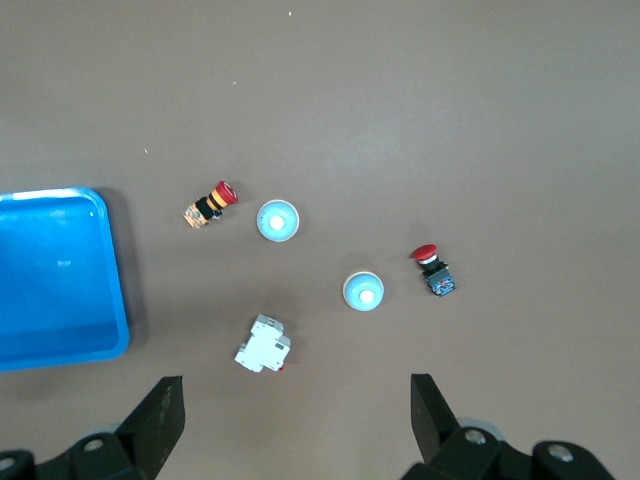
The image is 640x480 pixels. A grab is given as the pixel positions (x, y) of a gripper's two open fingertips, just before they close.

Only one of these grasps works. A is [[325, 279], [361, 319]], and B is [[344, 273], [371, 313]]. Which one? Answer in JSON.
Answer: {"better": "B", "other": "slips"}

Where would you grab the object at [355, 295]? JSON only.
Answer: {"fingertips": [[340, 301], [385, 278]]}

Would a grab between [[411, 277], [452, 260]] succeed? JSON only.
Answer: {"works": true}

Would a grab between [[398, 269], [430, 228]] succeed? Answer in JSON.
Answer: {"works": false, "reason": "slips"}

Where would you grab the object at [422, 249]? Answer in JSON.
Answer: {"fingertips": [[415, 277], [448, 261]]}

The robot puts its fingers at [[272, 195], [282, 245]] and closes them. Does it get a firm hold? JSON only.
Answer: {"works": true}

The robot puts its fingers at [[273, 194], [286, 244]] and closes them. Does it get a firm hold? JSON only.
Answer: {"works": true}

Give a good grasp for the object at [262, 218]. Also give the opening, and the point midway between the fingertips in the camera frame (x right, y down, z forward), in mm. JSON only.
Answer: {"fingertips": [[258, 202], [299, 237]], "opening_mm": 81, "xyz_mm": [-66, -33, 588]}

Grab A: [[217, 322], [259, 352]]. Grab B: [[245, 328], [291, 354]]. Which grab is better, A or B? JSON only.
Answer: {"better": "B", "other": "finger_hits_object"}

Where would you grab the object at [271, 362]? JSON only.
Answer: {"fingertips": [[243, 331], [291, 354]]}

